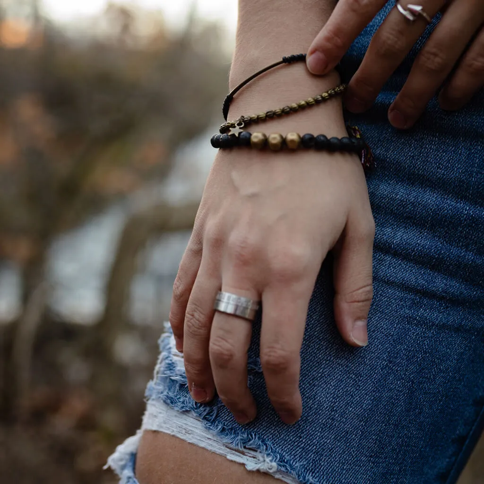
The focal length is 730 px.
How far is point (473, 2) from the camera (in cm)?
31.5
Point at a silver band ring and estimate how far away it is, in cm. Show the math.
Location: (236, 305)
Edges: (215, 300), (257, 310)
Apparent size = √((257 - 215)² + (310 - 300)²) = 43 px
True size ≈ 1.8 cm
Distance = focal length × true size / apparent size = 730 × 1.8 / 43 = 30.6 cm
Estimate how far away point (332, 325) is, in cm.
34.6
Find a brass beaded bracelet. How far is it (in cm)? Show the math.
Location: (300, 142)
Edges: (211, 137), (368, 147)
Apparent size = √((368 - 211)² + (147 - 137)²) = 157 px
True size ≈ 7.2 cm
Distance = focal length × true size / apparent size = 730 × 7.2 / 157 = 33.5 cm
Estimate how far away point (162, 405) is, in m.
0.364
